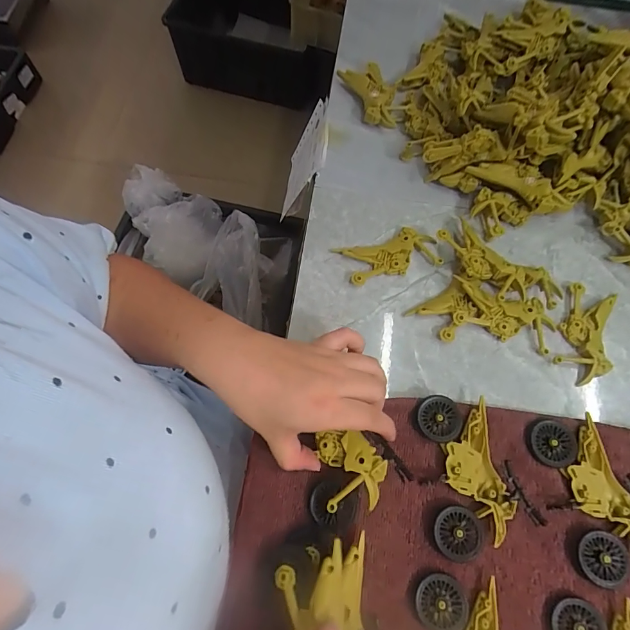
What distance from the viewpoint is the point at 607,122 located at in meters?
0.403

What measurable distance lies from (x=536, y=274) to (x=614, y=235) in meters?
0.101

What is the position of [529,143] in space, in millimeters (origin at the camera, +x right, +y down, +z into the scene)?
(200, -160, 371)

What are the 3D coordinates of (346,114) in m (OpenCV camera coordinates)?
(0.039, -0.252, 0.499)

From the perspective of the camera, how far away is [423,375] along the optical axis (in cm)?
36.0

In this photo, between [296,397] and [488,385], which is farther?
[488,385]

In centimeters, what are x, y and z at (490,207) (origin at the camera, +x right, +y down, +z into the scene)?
(18.2, -11.1, 41.3)

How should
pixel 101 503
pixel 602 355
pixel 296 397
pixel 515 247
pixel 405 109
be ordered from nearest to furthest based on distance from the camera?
pixel 101 503 → pixel 296 397 → pixel 602 355 → pixel 515 247 → pixel 405 109

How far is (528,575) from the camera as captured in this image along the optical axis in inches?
11.71

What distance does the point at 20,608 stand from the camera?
0.530ft

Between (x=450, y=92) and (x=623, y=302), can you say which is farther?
(x=450, y=92)

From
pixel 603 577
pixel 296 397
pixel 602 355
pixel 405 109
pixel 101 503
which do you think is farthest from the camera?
pixel 405 109

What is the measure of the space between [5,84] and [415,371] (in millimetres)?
2180

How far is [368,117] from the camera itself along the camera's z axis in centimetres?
47.2

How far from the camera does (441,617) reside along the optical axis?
0.280 m

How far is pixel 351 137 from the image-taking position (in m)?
0.466

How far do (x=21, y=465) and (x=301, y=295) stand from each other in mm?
255

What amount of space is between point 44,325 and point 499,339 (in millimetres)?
357

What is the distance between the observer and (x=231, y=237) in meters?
0.791

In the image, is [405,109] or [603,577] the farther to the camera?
[405,109]

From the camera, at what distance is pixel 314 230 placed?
0.421m

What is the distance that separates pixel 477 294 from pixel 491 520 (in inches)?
7.50

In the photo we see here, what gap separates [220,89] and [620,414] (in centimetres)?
196.6
